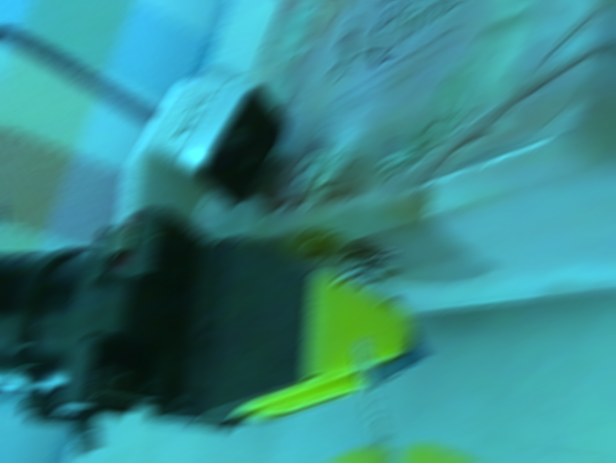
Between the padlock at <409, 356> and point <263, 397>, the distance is 5.2cm.
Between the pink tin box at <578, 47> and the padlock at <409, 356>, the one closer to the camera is the pink tin box.
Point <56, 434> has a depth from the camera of 77.9cm.
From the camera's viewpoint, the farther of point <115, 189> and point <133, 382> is point <115, 189>.
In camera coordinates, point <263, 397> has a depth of 23.8cm.
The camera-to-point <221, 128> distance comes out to 26.8cm.
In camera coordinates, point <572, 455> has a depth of 26.4cm.
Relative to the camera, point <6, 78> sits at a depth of 72.9cm.
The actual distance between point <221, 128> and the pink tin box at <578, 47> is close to 13.7cm.
